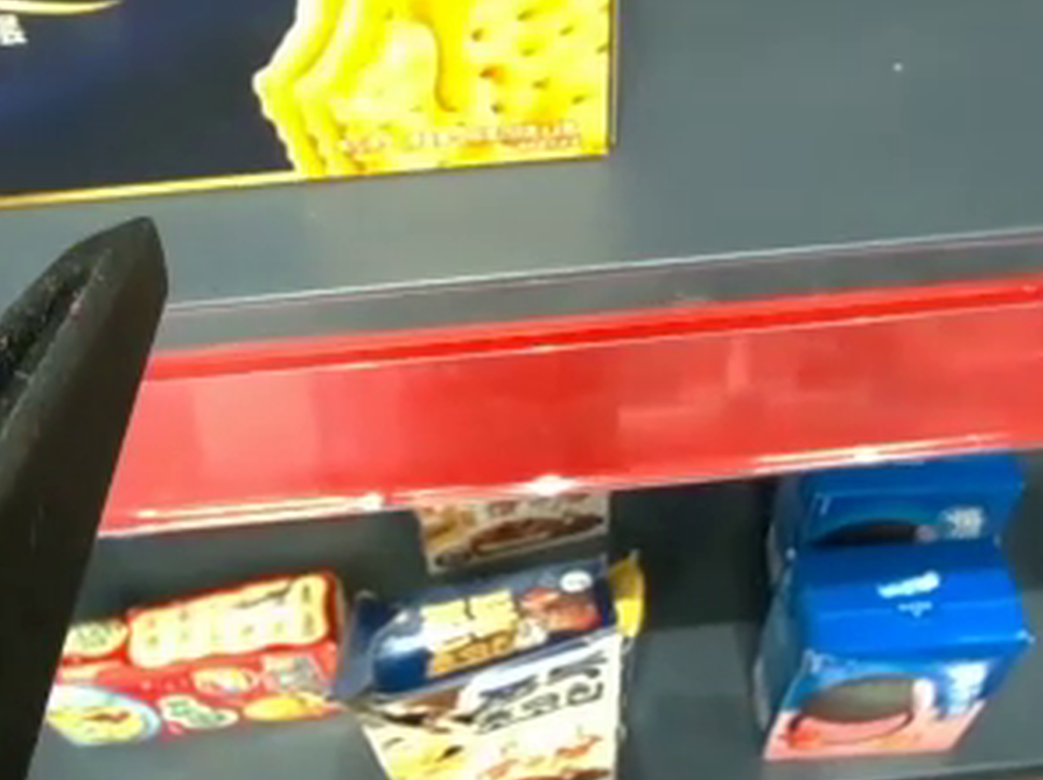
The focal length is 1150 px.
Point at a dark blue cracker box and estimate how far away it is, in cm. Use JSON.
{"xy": [894, 634], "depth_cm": 47.4}
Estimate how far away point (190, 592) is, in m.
0.570
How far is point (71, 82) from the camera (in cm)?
22.5
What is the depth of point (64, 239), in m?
0.242
